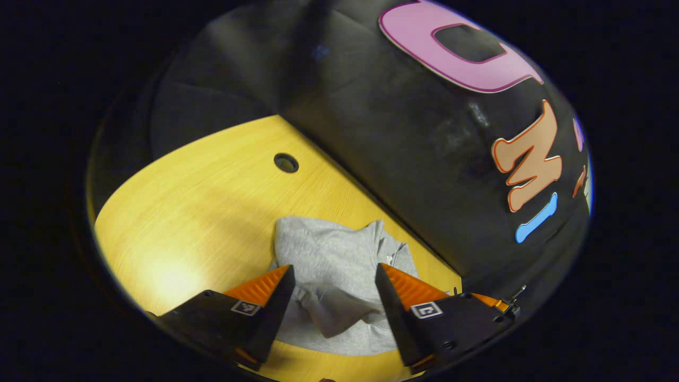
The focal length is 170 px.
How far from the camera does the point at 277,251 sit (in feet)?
0.597

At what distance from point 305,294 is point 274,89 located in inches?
14.87

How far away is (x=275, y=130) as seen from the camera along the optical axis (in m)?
0.328

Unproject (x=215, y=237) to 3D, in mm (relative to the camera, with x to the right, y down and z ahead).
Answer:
(-144, 58, 153)

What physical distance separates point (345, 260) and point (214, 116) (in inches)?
17.13

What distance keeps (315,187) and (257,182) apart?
11.0 centimetres

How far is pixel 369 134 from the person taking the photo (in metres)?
0.278

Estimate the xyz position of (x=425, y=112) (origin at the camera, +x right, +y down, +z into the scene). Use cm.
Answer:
(14.0, -15.0, 22.2)

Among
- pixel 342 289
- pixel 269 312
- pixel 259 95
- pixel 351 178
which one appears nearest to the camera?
pixel 269 312

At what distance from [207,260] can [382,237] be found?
11.97 inches

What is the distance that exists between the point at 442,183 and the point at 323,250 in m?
0.280

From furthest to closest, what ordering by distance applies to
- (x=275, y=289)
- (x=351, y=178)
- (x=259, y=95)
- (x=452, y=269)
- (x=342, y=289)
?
(x=452, y=269) → (x=351, y=178) → (x=259, y=95) → (x=342, y=289) → (x=275, y=289)

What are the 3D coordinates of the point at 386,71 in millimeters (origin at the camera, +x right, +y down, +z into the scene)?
(72, -213, 188)

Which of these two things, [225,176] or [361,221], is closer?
[225,176]

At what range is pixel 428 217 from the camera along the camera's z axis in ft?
1.285

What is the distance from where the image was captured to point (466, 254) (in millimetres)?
436

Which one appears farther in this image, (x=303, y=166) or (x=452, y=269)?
(x=452, y=269)

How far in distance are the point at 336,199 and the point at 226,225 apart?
0.209 meters

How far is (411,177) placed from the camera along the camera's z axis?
32.0 cm

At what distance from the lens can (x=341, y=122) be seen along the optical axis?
27.6cm

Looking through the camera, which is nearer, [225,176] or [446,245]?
[225,176]

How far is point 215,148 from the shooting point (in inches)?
8.41

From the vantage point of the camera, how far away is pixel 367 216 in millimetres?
357
